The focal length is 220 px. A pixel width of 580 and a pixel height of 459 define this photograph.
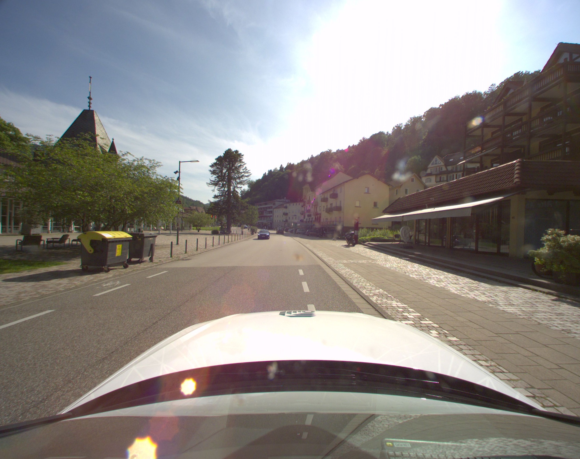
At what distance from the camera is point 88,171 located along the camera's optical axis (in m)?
8.97

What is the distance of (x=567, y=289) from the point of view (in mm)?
5167

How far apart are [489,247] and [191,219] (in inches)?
1938

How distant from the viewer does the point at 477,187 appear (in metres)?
10.9

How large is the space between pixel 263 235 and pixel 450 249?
24518 mm

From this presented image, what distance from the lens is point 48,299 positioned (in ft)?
16.4

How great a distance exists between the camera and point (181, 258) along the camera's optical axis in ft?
40.4

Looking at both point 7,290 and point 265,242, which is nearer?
point 7,290

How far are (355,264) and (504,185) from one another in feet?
23.3

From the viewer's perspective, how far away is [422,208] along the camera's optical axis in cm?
1594

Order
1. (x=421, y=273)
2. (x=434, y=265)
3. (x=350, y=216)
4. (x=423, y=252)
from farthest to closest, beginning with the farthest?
1. (x=350, y=216)
2. (x=423, y=252)
3. (x=434, y=265)
4. (x=421, y=273)

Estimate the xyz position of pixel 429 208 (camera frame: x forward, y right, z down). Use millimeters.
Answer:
(13998, 8749, -1237)

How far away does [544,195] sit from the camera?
1004 centimetres

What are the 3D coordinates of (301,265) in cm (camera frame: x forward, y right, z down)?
(923, 33, 157)

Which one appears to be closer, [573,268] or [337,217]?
[573,268]

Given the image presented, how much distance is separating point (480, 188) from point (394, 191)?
164 feet

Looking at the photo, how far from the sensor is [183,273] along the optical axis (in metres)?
7.88

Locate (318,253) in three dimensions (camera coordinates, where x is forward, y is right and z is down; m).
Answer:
(13.85, 1.58, 1.61)

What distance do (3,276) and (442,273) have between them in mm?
14146

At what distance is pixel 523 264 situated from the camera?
8.64 m

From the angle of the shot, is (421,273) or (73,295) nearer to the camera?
(73,295)

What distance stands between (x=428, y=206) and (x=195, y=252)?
16.3m

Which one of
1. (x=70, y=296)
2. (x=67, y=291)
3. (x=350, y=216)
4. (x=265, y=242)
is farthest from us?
(x=350, y=216)
